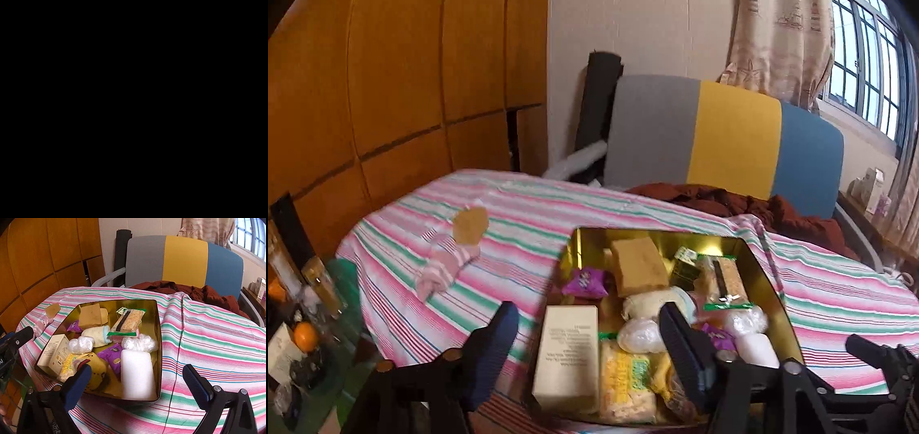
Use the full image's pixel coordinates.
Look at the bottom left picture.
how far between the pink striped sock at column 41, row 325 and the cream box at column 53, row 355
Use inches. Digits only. 10.9
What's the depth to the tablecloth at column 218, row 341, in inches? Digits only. 9.8
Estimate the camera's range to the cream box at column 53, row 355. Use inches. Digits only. 7.0
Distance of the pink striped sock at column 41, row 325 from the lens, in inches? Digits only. 13.4
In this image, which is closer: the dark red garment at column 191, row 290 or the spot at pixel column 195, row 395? spot at pixel column 195, row 395
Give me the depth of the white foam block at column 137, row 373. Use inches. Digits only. 7.1
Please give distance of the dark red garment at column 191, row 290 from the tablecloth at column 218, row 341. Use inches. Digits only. 20.4
